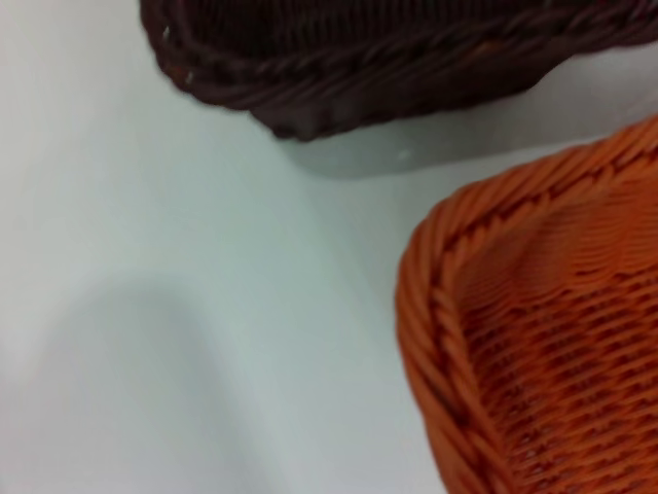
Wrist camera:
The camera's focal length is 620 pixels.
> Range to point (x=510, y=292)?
The depth is 0.270 m.
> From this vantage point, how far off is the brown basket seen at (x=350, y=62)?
Roughly 0.200 m.
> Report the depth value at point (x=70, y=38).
Approximately 0.317 m.
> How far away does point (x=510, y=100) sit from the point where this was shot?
Maybe 0.306 m.
